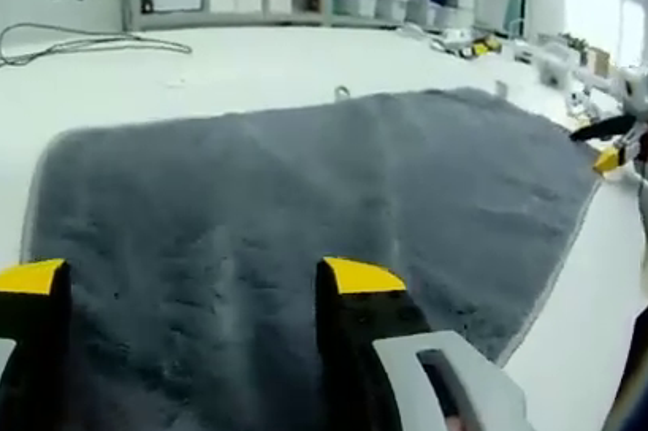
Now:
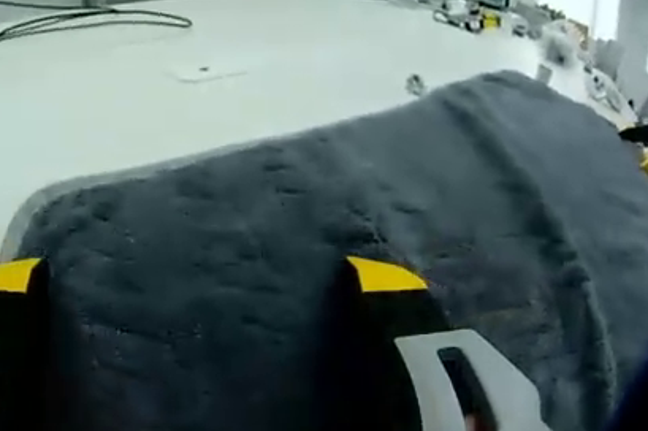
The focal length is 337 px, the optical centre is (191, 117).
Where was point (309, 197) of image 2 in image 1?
[202, 138]
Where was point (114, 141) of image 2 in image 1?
[113, 113]
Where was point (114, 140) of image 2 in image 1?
[113, 113]
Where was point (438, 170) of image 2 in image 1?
[302, 136]
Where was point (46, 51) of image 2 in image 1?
[82, 65]
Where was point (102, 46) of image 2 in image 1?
[122, 64]
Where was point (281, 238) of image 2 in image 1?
[175, 150]
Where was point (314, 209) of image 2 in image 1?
[201, 143]
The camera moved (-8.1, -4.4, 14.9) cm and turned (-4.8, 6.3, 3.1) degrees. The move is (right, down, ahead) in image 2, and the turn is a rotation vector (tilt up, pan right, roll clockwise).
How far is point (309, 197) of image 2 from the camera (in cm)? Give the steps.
Match in image 1: (202, 138)
Lens distortion: too large to triangulate
Depth by eye ≈ 15.3 cm
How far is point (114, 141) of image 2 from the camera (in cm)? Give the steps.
Match in image 1: (113, 113)
Lens distortion: small
With the camera's turn undone = (113, 113) rotated by (4.8, -6.3, -3.1) degrees = (71, 89)
Shift in y = 89 - 141 = -52 px
Pixels from centre = 89 - 117 = -28 px
Depth = (focal length · move down - pixels from centre · move ahead) / shift = (337 · (-4.4) - (-28) · 14.9) / (-52) = (-1482.8 - (-417.2)) / (-52) = -1065.6 / (-52) = 20.5 cm
